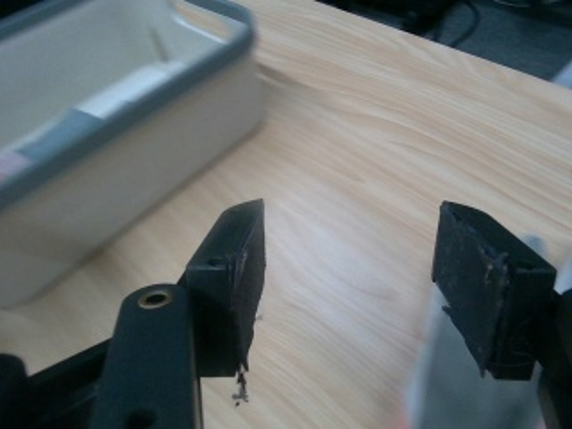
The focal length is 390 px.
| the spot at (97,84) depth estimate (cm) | 39.9 |
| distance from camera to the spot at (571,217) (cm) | 24.1 |
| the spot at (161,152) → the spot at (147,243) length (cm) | 6.6 |
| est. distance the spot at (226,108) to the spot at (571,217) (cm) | 25.0 |
